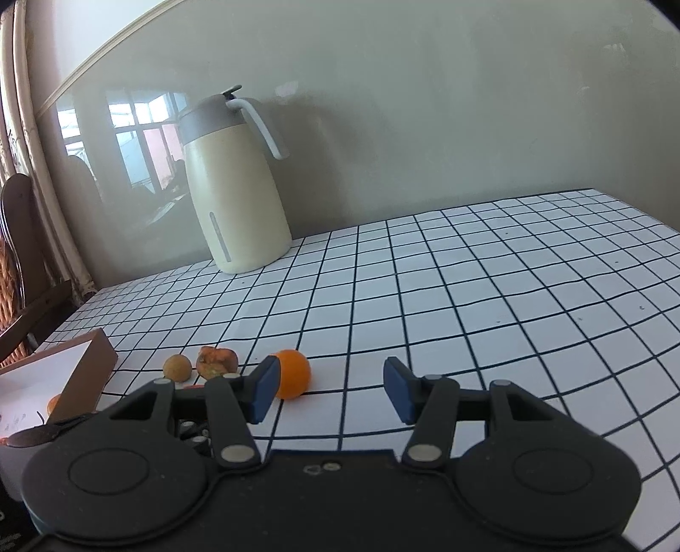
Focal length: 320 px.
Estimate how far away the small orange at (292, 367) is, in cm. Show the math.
Physical size ~ 3.5 cm
Endpoints: (292, 349), (294, 398)
Apparent size = sqrt((294 - 292)**2 + (398 - 349)**2) = 49 px
Distance from the camera = focal length * physical size / apparent size = 320 * 3.5 / 49 = 22.9 cm
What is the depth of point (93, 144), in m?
0.521
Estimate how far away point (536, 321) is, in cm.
21.9
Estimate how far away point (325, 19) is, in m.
0.391
